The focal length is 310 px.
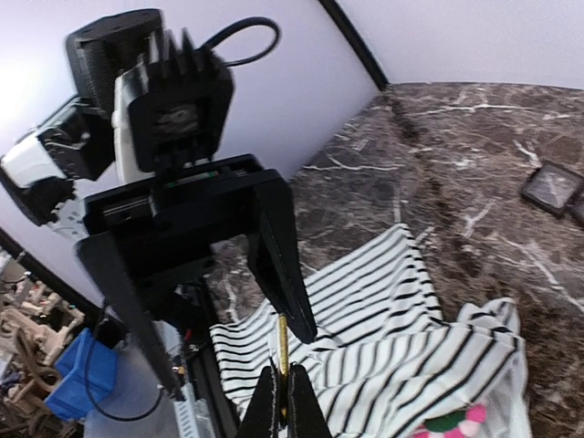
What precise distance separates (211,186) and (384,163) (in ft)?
1.534

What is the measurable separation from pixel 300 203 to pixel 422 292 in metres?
0.362

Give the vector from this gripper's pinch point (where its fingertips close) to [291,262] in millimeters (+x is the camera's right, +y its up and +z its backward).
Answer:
(3, 32, -52)

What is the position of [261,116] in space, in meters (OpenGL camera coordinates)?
(-0.054, 0.249, -0.726)

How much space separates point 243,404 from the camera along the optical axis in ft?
1.114

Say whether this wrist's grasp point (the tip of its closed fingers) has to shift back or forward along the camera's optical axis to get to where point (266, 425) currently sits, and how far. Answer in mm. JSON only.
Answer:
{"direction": "back", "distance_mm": 33}

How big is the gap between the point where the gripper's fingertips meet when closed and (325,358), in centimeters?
24.4

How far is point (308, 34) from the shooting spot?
0.714 meters

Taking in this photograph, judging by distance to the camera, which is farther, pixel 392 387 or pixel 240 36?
pixel 240 36

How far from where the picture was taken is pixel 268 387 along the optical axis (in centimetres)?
7.7

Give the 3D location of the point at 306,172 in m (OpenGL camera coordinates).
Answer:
(0.053, 0.111, -0.724)

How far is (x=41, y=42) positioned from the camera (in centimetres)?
47.1

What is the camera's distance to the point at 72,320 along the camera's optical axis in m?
1.048

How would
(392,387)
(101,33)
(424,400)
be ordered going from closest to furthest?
(101,33) < (424,400) < (392,387)

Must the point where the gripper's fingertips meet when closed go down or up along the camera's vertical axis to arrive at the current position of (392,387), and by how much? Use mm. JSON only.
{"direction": "down", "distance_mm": 85}

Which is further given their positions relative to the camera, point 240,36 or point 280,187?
point 240,36

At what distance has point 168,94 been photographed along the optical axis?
8.7 cm

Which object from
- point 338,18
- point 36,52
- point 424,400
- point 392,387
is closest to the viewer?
point 424,400

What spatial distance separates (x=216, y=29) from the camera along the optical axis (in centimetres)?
62.7

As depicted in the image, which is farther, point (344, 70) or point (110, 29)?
point (344, 70)

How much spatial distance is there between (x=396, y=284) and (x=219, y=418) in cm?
30.7

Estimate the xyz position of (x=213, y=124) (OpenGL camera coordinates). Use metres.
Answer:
(-0.027, 0.037, -0.117)

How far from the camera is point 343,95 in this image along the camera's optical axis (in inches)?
31.22

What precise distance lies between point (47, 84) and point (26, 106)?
0.231ft

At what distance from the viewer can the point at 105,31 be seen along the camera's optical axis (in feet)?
0.438

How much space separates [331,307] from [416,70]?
0.617m

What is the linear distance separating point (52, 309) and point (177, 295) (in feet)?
2.940
